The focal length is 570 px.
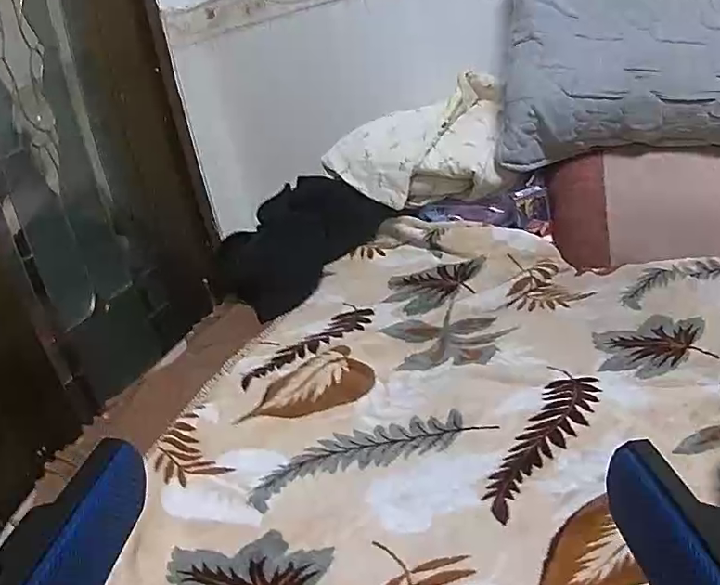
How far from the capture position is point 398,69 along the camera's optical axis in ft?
3.826

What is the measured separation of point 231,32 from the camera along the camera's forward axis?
1.286 m

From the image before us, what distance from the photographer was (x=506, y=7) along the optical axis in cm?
101.2

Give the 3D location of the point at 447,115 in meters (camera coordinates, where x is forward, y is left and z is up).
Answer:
(0.964, -0.154, 0.312)

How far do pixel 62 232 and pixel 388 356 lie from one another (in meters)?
0.769

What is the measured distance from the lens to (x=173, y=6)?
1250mm

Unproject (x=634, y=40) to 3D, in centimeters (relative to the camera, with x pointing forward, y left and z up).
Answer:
(77.4, -44.0, 40.5)

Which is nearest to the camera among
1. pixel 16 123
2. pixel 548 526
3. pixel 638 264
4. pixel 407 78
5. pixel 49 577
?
pixel 49 577

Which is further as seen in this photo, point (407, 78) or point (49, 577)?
point (407, 78)

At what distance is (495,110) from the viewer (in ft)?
3.154

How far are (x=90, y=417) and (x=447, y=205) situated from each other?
84.8cm

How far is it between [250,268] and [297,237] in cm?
9.6

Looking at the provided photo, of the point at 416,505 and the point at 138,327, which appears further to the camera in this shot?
the point at 138,327

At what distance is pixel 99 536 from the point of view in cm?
9.0

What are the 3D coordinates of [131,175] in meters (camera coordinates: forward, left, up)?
(1.215, 0.526, 0.268)

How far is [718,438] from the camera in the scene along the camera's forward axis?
18.15 inches

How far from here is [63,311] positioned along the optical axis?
105.9cm

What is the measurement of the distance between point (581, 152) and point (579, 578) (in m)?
0.675

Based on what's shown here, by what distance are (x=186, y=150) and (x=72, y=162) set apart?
337 millimetres

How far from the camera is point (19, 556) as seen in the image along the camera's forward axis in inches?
2.81

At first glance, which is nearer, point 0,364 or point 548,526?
point 548,526

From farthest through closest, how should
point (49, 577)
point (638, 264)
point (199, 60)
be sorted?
point (199, 60)
point (638, 264)
point (49, 577)

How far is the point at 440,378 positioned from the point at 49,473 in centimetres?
48.6
